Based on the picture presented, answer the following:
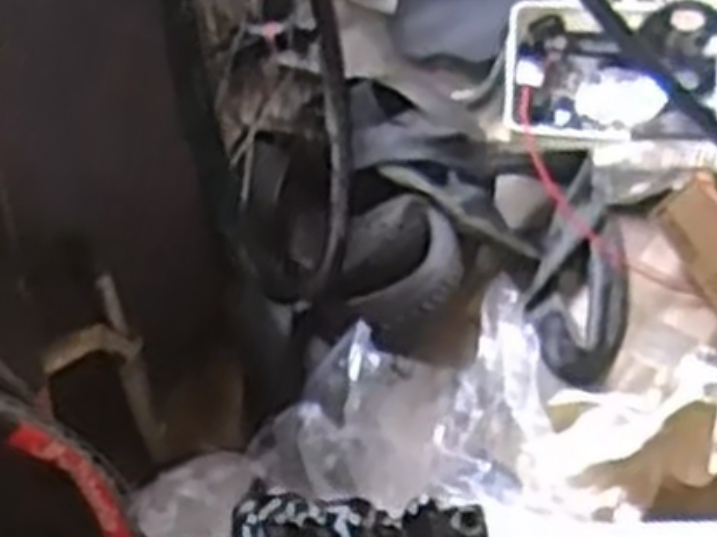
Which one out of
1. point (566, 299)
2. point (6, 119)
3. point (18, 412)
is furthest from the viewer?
point (566, 299)

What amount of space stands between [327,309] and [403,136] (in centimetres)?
29.1

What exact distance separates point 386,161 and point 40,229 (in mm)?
622

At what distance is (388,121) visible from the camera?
1763 mm

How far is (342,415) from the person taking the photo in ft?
4.676

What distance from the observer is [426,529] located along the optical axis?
0.408m

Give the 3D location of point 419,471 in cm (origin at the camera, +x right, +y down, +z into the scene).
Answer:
(6.4, 21.4, 148.2)

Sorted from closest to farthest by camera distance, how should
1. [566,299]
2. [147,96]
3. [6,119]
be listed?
[6,119] → [147,96] → [566,299]

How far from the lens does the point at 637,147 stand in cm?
180.3

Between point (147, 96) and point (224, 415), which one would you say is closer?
point (147, 96)

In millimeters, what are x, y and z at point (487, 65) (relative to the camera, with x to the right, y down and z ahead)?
(182, -288, 1952)

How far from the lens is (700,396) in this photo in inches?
59.23

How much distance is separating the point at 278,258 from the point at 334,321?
0.163 metres

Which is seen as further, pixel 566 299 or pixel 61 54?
pixel 566 299

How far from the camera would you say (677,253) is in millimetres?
1705

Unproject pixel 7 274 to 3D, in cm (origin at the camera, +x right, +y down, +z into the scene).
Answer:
(-28.8, 0.5, 112.4)

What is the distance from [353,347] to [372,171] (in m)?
0.360

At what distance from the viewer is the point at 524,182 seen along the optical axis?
177.4 centimetres

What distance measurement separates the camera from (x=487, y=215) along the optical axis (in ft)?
5.800

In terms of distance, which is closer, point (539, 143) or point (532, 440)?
point (532, 440)

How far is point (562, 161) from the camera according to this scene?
179.4 centimetres

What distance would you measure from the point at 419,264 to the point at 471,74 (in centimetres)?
44.8

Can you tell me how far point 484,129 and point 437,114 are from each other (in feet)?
0.250
